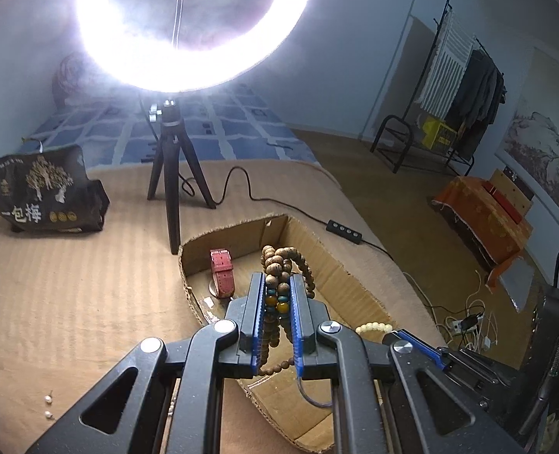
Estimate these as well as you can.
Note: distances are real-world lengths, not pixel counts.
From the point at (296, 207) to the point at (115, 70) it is 15.3 inches.
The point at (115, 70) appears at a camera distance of 6.8 inches.
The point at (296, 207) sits 18.3 inches from the camera.
